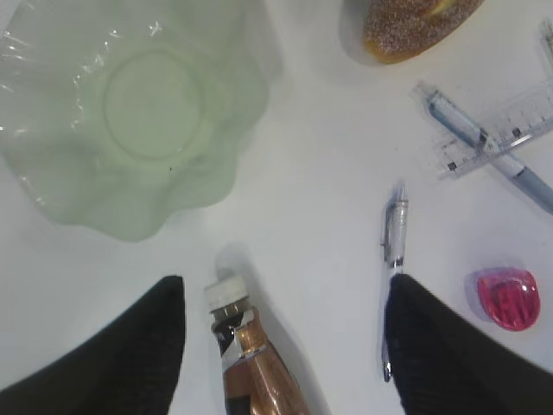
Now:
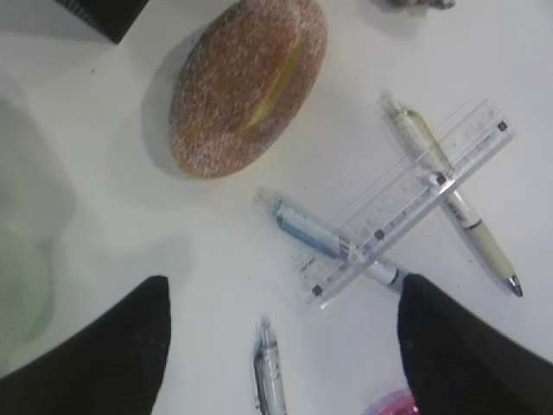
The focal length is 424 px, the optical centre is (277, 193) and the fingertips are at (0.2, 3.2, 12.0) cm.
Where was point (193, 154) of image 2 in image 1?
[382, 32]
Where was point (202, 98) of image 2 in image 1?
out of view
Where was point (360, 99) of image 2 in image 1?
[523, 21]
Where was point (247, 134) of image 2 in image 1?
[430, 18]
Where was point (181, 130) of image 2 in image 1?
[379, 11]
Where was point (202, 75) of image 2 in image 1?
out of view
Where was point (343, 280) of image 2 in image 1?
[477, 163]
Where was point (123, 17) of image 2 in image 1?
out of view
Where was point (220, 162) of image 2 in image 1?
[402, 41]
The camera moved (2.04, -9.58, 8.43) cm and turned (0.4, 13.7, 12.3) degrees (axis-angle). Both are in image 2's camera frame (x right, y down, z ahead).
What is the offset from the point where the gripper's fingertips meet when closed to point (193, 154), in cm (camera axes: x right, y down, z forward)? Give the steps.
In image 1: (382, 32)
Lens distortion: small
Without the rotation = (382, 32) rotated by (-0.4, -13.7, -12.3) degrees = (244, 31)
Shift in y = 31 - 154 = -123 px
Pixels from centre = 31 - 193 = -162 px
Depth = (focal length * move down - pixels from centre * move ahead) / shift = (424 * (-9.58) - (-162) * 8.43) / (-123) = (-4061.92 - (-1365.66)) / (-123) = -2696.26 / (-123) = 21.9 cm
Right of the camera = (x - centre x) * depth / focal length = (193 - 277) * 21.9 / 424 = -4.3 cm
Down from the camera = (y - centre y) * depth / focal length = (154 - 193) * 21.9 / 424 = -2.0 cm
Offset = (right, down, depth) - fingertips = (-4.3, -2.0, 21.9) - (0.2, 3.2, 12.0) = (-4.5, -5.2, 9.9) cm
Would the fingertips close on that exact spot? no
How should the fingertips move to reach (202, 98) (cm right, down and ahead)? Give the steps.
In image 1: out of view, so can't triangulate
Depth ~ 20.5 cm
Right of the camera = (x - centre x) * depth / focal length = (202 - 277) * 20.5 / 424 = -3.6 cm
Down from the camera = (y - centre y) * depth / focal length = (98 - 193) * 20.5 / 424 = -4.6 cm
Offset = (right, down, depth) - fingertips = (-3.6, -4.6, 20.5) - (0.2, 3.2, 12.0) = (-3.8, -7.8, 8.5) cm
Would the fingertips close on that exact spot? no
